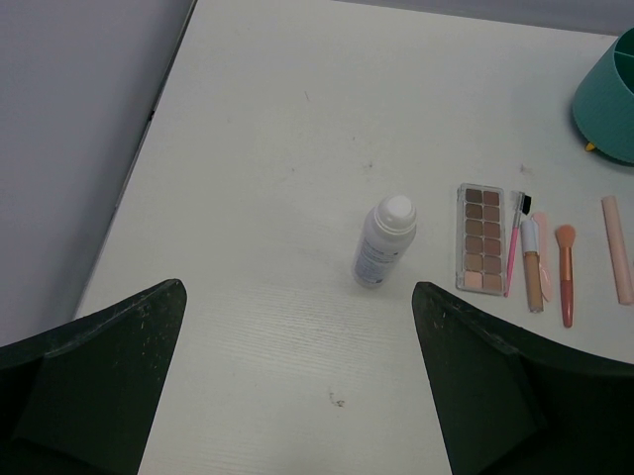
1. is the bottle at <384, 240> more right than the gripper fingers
Yes
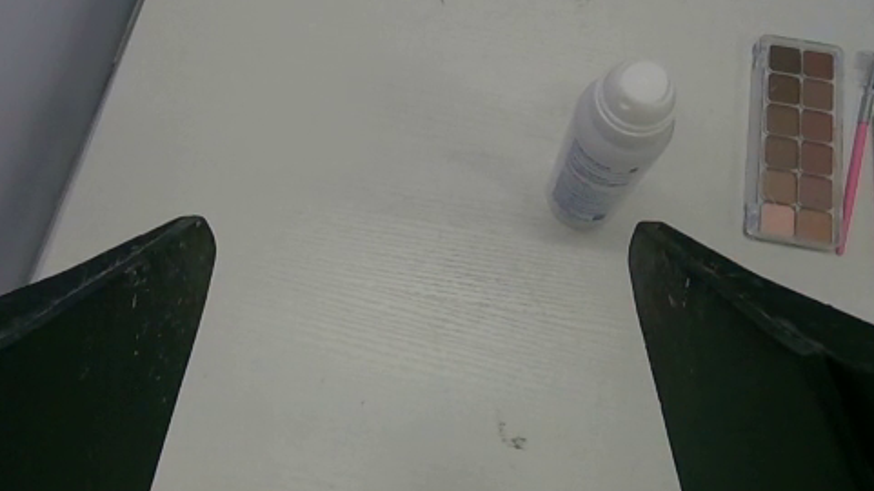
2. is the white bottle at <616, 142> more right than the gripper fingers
Yes
